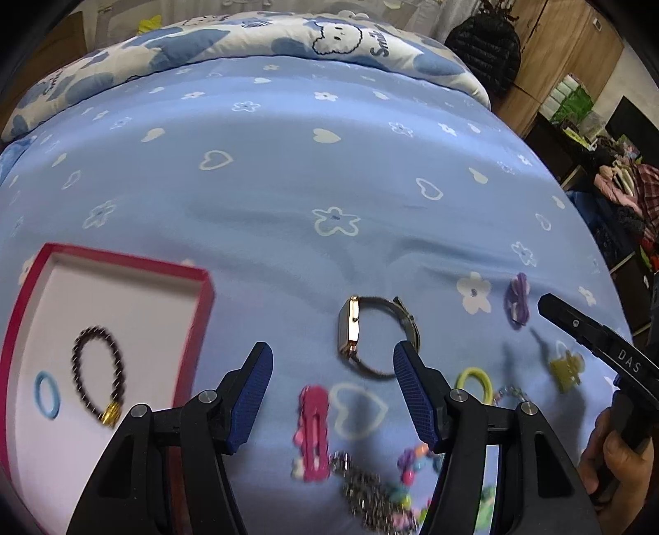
What is the distance between the watch at (372, 335) and the pink hair clip at (314, 432), measured point to point?
Answer:
About 74 millimeters.
Please tell me whether the pink hair clip at (314, 432) or the light blue bedsheet at (288, 164) is farther from the camera.
Answer:
The light blue bedsheet.
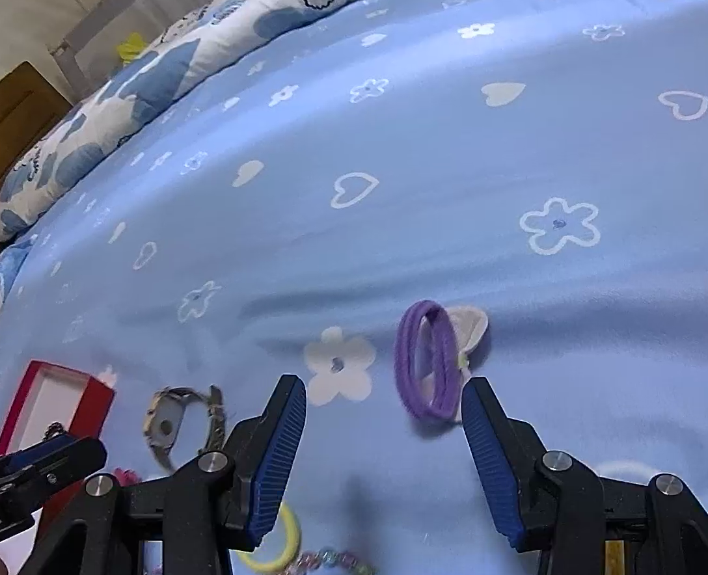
What is the distance between point (395, 66) and point (333, 268), measured point to point?
Answer:
About 267 millimeters.
Please tell me whether point (395, 66) or point (511, 149) is farther from the camera.
Answer:
Point (395, 66).
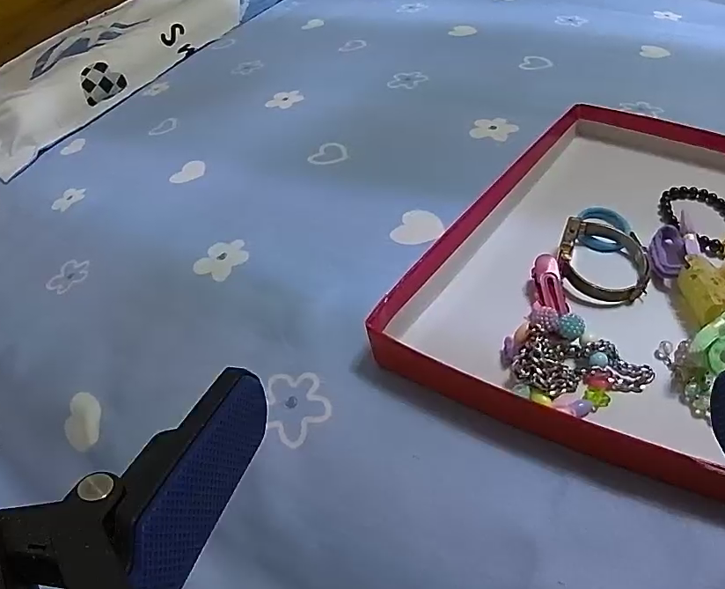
What is the distance between point (224, 553) and the bed at (322, 538), measured point to point?
Answer:
About 49 millimeters.
Please tell me whether the bed at (322, 538) or point (381, 110) is farther from the camera.
Answer:
Point (381, 110).
